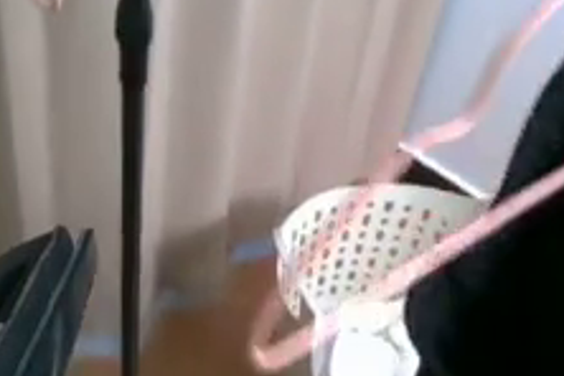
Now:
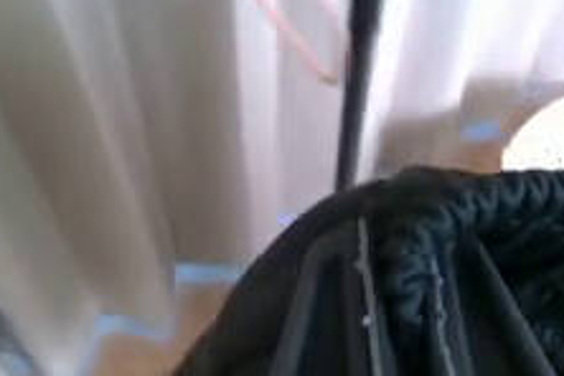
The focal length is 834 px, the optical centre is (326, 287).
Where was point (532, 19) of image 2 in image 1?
[282, 136]
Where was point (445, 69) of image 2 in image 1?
[212, 183]
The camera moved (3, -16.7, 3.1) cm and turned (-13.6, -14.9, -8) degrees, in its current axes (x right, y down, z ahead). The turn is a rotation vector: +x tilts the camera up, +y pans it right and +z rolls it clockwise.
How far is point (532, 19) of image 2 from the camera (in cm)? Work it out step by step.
Same point in image 1: (282, 136)
Lens distortion: small
Without the rotation = (282, 136) rotated by (13.6, 14.9, 8) degrees = (546, -78)
Disparity in y = -78 - 19 = -97 px
Pixels from centre = -78 - 287 = -365 px
Depth = (focal length · move down - pixels from centre · move ahead) / disparity = (834 · (-16.7) - (-365) · 3.1) / (-97) = (-13927.8 - (-1131.5)) / (-97) = -12796.3 / (-97) = 131.9 cm
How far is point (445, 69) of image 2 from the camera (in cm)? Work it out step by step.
Same point in image 1: (212, 183)
Lens distortion: small
Without the rotation = (212, 183) rotated by (13.6, 14.9, 8) degrees = (461, -29)
Disparity in y = -29 - 69 = -98 px
Pixels from centre = -29 - 287 = -316 px
Depth = (focal length · move down - pixels from centre · move ahead) / disparity = (834 · (-16.7) - (-316) · 3.1) / (-98) = (-13927.8 - (-979.6)) / (-98) = -12948.2 / (-98) = 132.1 cm
